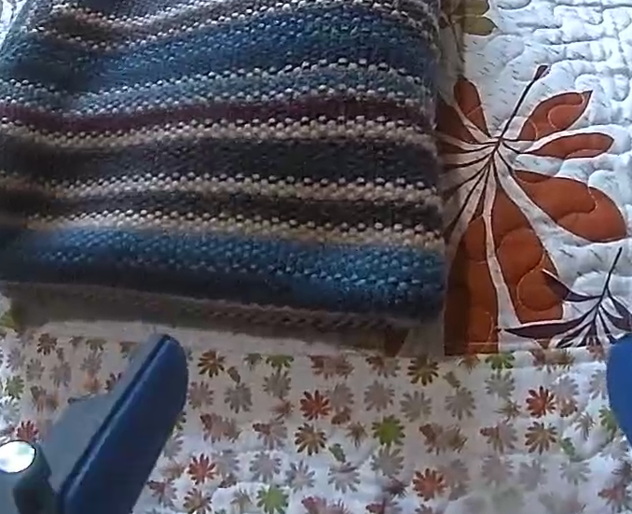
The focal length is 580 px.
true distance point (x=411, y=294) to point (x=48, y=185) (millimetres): 183
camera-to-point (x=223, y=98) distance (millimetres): 249
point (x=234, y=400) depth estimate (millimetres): 262
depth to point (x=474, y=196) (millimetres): 274
